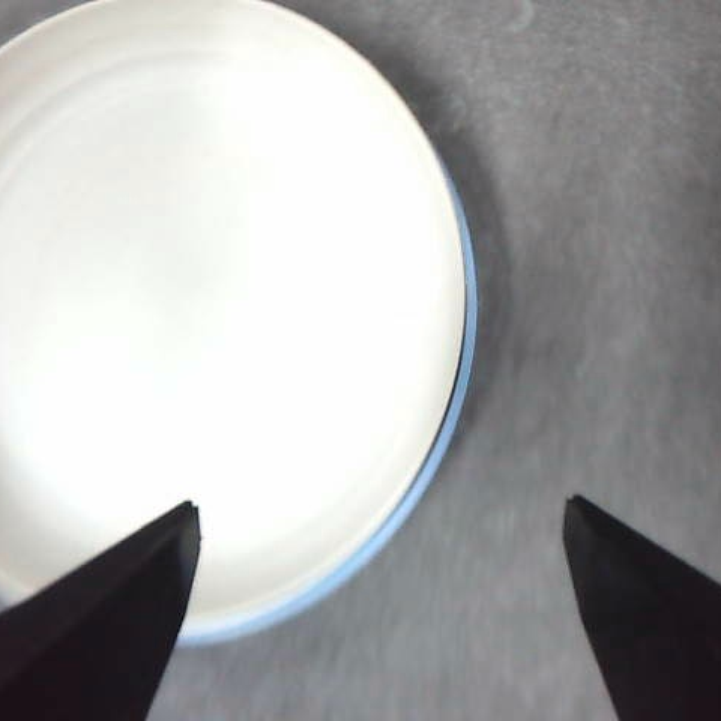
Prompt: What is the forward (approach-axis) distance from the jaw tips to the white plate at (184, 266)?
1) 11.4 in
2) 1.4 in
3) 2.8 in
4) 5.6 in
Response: 4

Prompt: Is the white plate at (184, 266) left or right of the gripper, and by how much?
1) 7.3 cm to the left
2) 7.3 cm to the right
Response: 1

